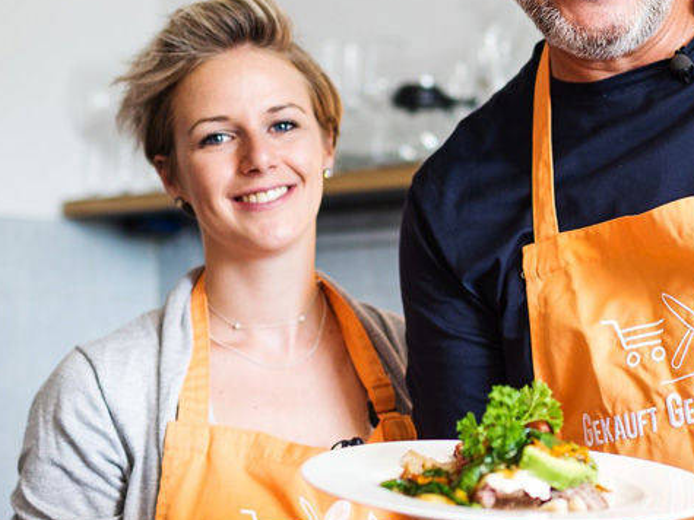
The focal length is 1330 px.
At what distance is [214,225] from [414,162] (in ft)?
3.39

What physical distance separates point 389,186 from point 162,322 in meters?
1.01

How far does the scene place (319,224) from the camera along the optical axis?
128 inches

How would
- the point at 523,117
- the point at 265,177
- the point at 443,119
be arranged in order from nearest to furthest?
1. the point at 523,117
2. the point at 265,177
3. the point at 443,119

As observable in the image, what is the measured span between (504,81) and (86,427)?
1.41 m

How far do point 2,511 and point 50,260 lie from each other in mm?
604

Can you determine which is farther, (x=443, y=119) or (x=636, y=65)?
(x=443, y=119)

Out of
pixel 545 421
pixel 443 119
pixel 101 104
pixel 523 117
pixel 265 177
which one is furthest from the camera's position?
pixel 101 104

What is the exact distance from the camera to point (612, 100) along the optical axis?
4.01 ft

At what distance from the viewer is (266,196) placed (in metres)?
1.72

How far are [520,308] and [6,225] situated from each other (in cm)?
224

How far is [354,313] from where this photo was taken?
1796 mm

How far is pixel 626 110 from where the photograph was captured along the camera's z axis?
1218 millimetres

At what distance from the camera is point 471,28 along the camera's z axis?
297cm

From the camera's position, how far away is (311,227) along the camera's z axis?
1826mm

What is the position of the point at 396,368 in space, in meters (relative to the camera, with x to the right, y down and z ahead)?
(0.07, 0.14, 1.77)

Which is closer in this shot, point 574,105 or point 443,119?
point 574,105

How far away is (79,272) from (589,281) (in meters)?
2.41

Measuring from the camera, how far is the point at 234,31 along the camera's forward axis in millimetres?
1804

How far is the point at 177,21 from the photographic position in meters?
1.81

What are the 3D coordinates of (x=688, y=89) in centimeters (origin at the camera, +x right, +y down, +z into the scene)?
(31, -16, 119)

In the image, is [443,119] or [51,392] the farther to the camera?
[443,119]

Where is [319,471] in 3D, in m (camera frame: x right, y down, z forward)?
(-0.02, 0.16, 1.00)
